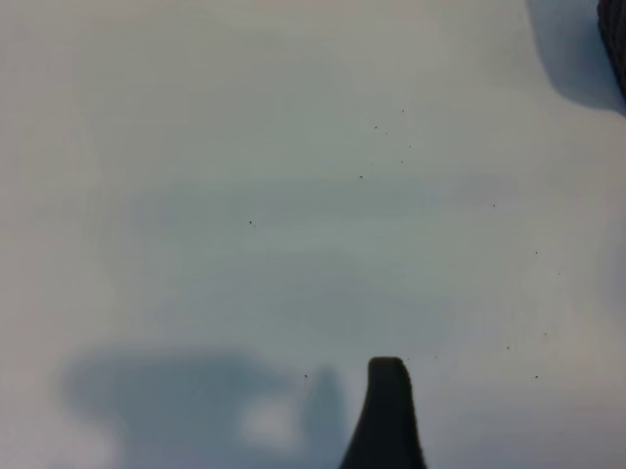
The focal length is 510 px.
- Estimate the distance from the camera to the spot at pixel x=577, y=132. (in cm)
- Roughly 41.8 centimetres
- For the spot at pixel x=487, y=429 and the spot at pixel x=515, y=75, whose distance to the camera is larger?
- The spot at pixel x=515, y=75
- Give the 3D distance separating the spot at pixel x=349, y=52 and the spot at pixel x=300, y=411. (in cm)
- Roughly 30.0 centimetres
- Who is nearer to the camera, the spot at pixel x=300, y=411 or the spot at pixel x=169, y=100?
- The spot at pixel x=300, y=411
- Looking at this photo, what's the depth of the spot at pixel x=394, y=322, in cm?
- Roughly 35.4 centimetres
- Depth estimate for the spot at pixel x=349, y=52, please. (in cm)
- Roughly 44.3 centimetres
